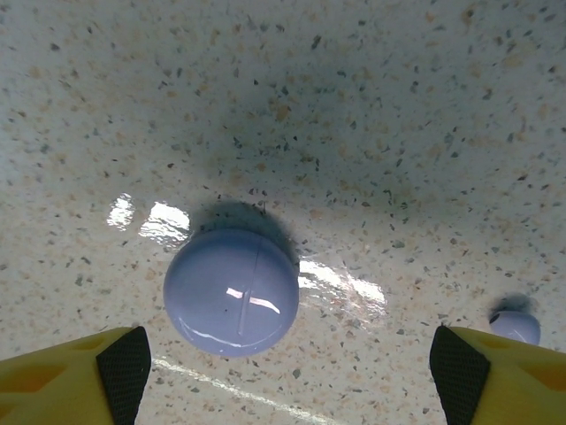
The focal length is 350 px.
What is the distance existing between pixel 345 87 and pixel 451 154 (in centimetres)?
4.4

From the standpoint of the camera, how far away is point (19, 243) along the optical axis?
0.14 m

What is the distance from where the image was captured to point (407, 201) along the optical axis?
0.411 ft

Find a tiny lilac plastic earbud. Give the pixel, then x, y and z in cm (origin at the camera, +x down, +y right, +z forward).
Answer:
(516, 328), at (4.2, 8.8, 13.0)

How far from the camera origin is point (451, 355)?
0.271 feet

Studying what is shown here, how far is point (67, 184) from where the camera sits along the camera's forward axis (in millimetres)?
128

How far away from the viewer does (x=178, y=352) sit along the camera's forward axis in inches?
5.93

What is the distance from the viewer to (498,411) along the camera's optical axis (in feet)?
0.21

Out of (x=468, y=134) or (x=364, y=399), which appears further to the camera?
(x=364, y=399)

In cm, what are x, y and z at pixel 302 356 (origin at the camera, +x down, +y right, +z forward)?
(6.0, 0.8, 14.9)

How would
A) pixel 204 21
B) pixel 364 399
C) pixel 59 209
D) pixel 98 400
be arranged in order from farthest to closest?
pixel 364 399, pixel 59 209, pixel 204 21, pixel 98 400

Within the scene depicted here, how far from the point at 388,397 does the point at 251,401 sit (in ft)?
0.20

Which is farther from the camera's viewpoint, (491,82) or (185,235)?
(185,235)

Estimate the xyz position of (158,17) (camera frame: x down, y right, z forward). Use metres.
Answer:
(-0.063, -0.040, 0.110)

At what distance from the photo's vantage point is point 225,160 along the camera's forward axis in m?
0.12

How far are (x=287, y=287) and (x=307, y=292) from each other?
0.059 feet

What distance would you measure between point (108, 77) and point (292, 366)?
0.437 ft

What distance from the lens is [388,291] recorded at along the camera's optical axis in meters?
0.14
